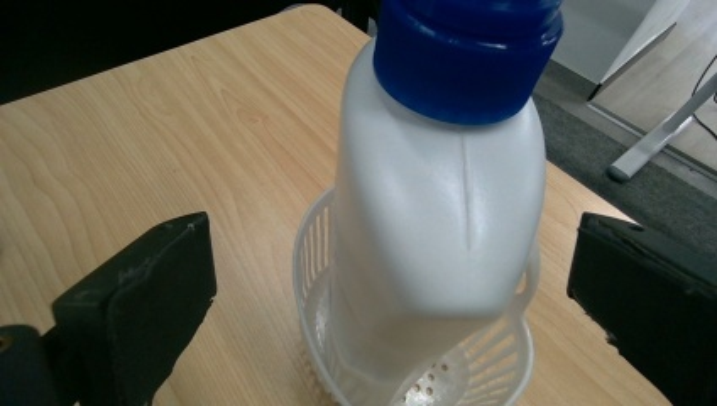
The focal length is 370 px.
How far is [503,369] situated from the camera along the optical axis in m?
0.179

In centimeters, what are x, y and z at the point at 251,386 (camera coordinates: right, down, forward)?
(-6.8, 11.6, 23.1)

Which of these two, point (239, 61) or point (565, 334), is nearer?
point (565, 334)

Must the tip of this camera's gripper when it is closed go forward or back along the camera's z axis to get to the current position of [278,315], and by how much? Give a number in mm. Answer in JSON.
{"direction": "forward", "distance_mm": 146}

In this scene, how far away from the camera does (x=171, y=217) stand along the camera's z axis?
11.80 inches

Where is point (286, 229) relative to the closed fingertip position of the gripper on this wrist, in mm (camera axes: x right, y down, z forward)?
(-67, 15, 187)

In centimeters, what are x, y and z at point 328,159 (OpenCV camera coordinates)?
(-2.7, -4.0, 34.6)

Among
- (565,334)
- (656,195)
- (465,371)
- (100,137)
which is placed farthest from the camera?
(656,195)

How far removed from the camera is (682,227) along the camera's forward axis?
1060mm

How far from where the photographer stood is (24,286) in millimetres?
261

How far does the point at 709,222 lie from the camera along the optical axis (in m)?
1.076

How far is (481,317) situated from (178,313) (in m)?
0.060

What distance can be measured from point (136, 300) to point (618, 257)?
0.090 meters

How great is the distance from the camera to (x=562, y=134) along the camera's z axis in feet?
4.153

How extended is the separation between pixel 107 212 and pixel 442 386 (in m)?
0.289

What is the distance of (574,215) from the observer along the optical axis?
32.5 cm

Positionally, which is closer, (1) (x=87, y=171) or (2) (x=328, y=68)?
(1) (x=87, y=171)

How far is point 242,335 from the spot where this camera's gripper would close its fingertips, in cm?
18.3

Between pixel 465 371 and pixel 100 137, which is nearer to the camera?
pixel 465 371

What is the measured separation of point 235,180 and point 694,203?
54.26 inches

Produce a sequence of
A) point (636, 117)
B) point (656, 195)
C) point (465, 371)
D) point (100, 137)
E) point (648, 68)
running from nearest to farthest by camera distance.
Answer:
point (465, 371) → point (100, 137) → point (656, 195) → point (636, 117) → point (648, 68)

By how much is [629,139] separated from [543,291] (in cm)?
130.4

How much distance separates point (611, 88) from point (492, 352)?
162.1 cm

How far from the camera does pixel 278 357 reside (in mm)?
242

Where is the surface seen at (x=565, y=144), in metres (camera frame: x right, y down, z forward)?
(0.703, -0.196, 1.238)

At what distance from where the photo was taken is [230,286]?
0.881ft

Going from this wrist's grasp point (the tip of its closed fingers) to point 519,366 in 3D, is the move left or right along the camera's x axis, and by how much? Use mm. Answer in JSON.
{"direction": "right", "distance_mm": 63}
